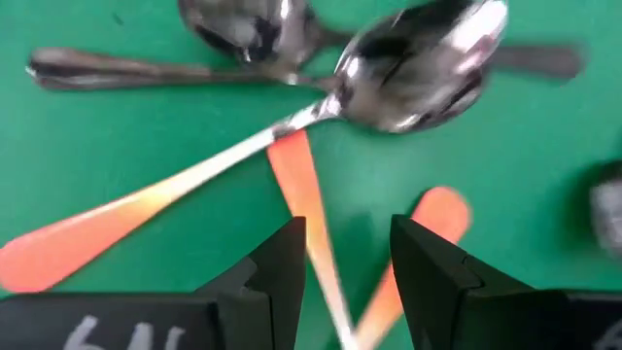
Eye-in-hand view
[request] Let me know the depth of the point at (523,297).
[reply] about 1.9 inches
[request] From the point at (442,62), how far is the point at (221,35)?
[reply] about 3.0 inches
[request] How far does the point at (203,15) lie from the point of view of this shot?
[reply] about 4.3 inches
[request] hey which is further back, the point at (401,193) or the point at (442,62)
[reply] the point at (401,193)
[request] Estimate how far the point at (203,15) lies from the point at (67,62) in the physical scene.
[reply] about 2.4 inches
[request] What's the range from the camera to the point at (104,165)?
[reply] about 4.8 inches
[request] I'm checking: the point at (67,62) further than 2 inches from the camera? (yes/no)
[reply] yes
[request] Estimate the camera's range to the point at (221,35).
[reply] about 4.3 inches
